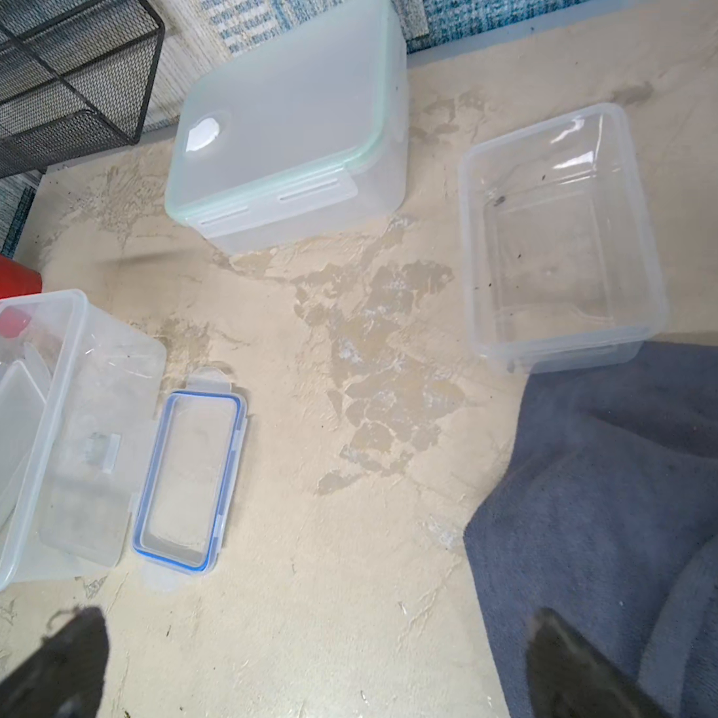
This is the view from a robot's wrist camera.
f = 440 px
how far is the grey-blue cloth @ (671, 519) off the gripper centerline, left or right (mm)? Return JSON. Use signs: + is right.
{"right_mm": 131}
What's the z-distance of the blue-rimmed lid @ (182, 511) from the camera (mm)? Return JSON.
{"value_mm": 372}
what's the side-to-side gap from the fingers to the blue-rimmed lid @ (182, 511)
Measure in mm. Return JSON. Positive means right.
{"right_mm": -116}
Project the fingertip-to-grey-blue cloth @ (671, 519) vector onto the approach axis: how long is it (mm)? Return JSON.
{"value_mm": 65}
